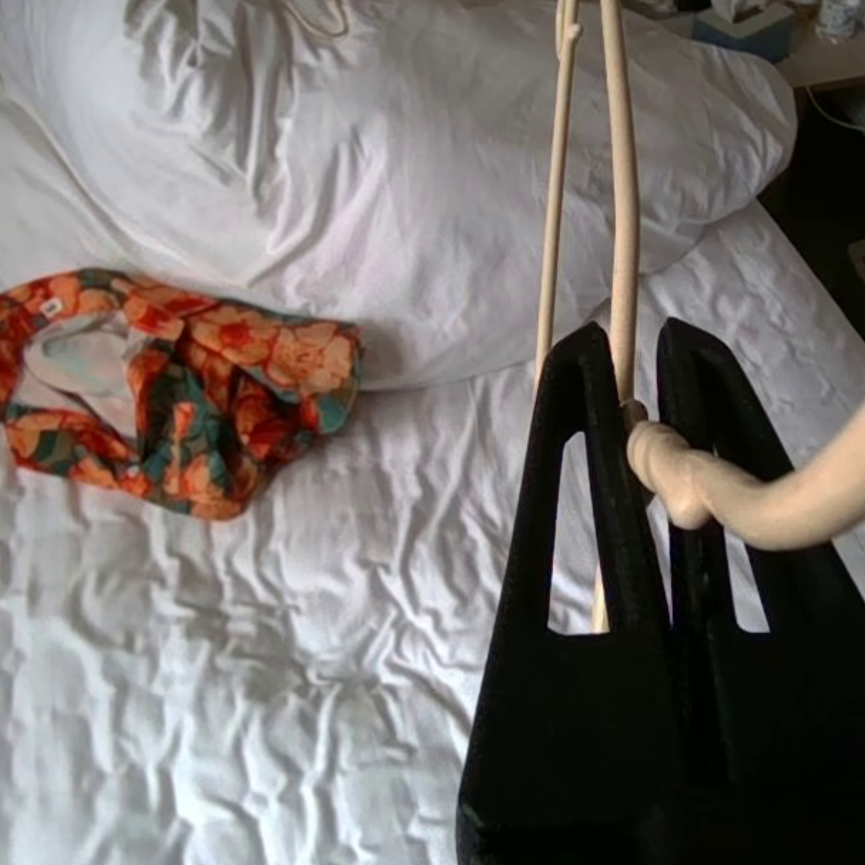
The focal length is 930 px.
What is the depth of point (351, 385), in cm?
95.7
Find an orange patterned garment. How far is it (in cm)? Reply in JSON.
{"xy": [158, 388], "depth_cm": 93.2}
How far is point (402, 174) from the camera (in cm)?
97.0
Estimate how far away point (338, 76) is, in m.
0.948
